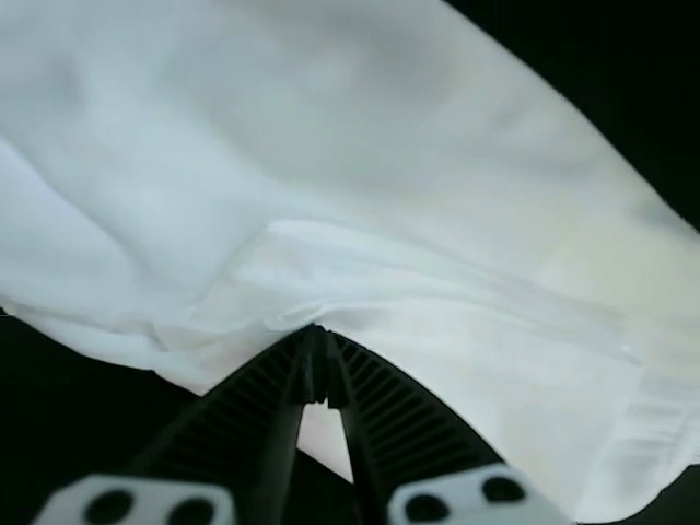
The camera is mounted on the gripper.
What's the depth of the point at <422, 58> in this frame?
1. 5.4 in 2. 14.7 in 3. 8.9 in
1
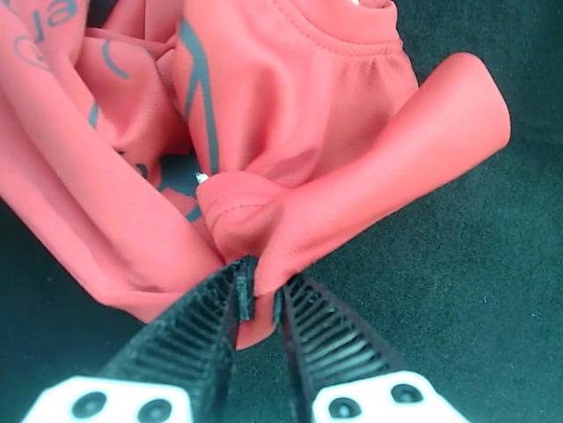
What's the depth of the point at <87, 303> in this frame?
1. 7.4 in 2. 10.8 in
1
